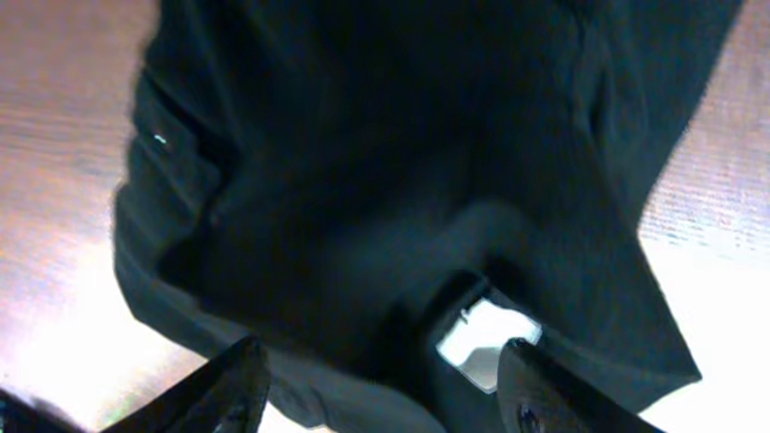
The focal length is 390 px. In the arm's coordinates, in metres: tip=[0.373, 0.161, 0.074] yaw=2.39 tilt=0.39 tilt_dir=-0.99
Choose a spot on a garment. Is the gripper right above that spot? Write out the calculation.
Garment: at (386, 143)
Where the gripper would land: (427, 281)
Error right in the image ≈ -0.015 m
Error up in the image ≈ 0.045 m
Image right, in the arm's axes = (cos(yaw), sin(yaw)) = (cos(2.39), sin(2.39)) = (-0.731, 0.683)
Image up, in the arm's axes = (-sin(yaw), cos(yaw)) = (-0.683, -0.731)
Move = error right × image right + error up × image up = -0.015 × (-0.731, 0.683) + 0.045 × (-0.683, -0.731) = (-0.020, -0.043) m
New position = tip + move = (0.373, 0.161) + (-0.020, -0.043) = (0.353, 0.118) m
Length of the move = √((-0.020)² + (-0.043)²) = 0.047 m
Lined up (within 0.02 m)? 0.047 ≥ 0.02, so no
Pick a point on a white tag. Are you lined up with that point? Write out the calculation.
White tag: at (490, 324)
Where the gripper would land: (427, 281)
Error right in the image ≈ 0.021 m
Error up in the image ≈ -0.018 m
Image right, in the arm's axes = (cos(yaw), sin(yaw)) = (cos(2.39), sin(2.39)) = (-0.731, 0.683)
Image up, in the arm's axes = (-sin(yaw), cos(yaw)) = (-0.683, -0.731)
Move = error right × image right + error up × image up = 0.021 × (-0.731, 0.683) + (-0.018) × (-0.683, -0.731) = (-0.003, 0.028) m
New position = tip + move = (0.373, 0.161) + (-0.003, 0.028) = (0.370, 0.189) m
Length of the move = √((-0.003)² + 0.028²) = 0.028 m
Lined up (within 0.02 m)? 0.028 ≥ 0.02, so no
